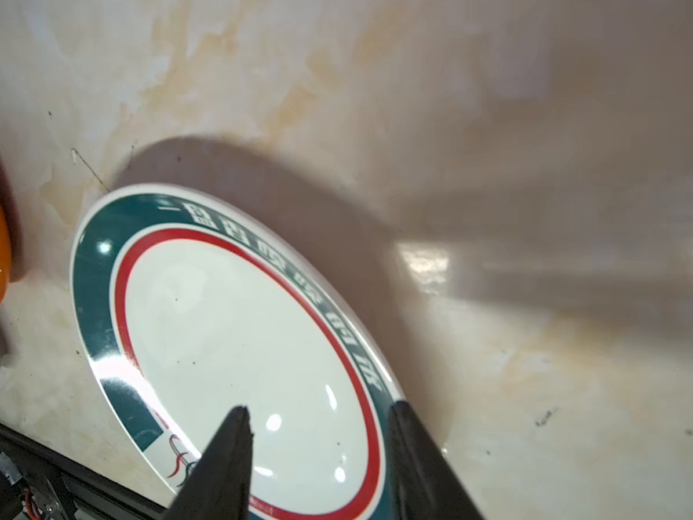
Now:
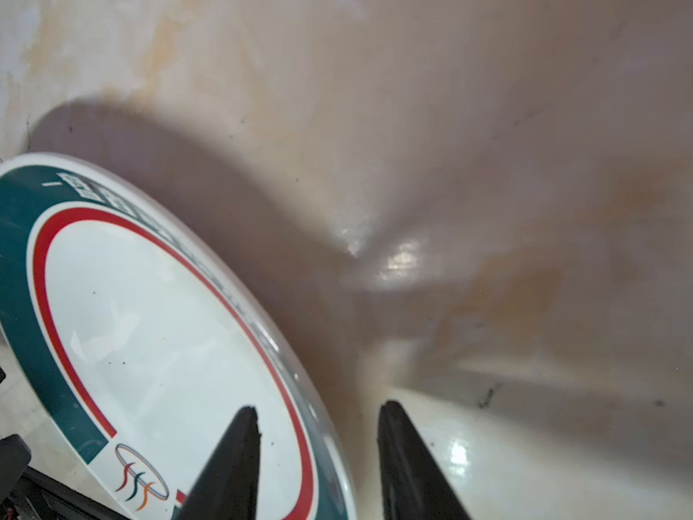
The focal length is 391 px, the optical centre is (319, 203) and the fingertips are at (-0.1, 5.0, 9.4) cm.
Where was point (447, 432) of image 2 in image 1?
[505, 444]
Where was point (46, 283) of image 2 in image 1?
[127, 289]
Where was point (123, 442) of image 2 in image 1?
[178, 433]
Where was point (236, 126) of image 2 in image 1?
[350, 181]
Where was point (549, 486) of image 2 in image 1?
[590, 492]
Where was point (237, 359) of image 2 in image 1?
[318, 367]
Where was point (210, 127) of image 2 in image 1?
[324, 177]
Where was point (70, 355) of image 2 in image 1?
[139, 352]
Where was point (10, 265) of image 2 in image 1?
[100, 270]
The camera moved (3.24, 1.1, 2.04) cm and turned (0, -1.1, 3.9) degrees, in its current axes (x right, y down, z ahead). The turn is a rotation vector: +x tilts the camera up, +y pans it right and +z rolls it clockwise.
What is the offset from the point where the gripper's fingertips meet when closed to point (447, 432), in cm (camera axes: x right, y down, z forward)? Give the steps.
In image 1: (505, 444)
Lens distortion: small
With the camera's turn undone = (505, 444) rotated by (0, 1.1, -3.9) degrees = (530, 433)
Shift in x = 530 - 447 = 83 px
Pixels from centre = 530 - 319 = 211 px
Depth = (focal length × move right - pixels from centre × move ahead) / shift = (391 × 3.24 - 211 × 2.04) / 83 = (1266.84 - 430.44) / 83 = 836.4 / 83 = 10.1 cm
Right of the camera ≈ 3.3 cm
Down from the camera ≈ 5.5 cm
From the fingertips = (right, down, depth) - fingertips = (3.3, 5.5, 10.1) - (-0.1, 5.0, 9.4) = (3.4, 0.5, 0.7) cm
Between the fingers? maybe
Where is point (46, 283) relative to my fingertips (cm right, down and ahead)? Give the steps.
In image 1: (127, 289)
Lens distortion: small
With the camera's turn undone = (127, 289) rotated by (0, 1.1, -3.9) degrees = (142, 301)
Shift in x = 142 - 46 = 96 px
Pixels from centre = 142 - 319 = -177 px
Depth = (focal length × move right - pixels from centre × move ahead) / shift = (391 × 3.24 - (-177) × 2.04) / 96 = (1266.84 - (-361.08)) / 96 = 1627.92 / 96 = 17.0 cm
Right of the camera ≈ -11.9 cm
Down from the camera ≈ 3.3 cm
From the fingertips = (right, down, depth) - fingertips = (-11.9, 3.3, 17.0) - (-0.1, 5.0, 9.4) = (-11.8, -1.7, 7.6) cm
Between the fingers? no
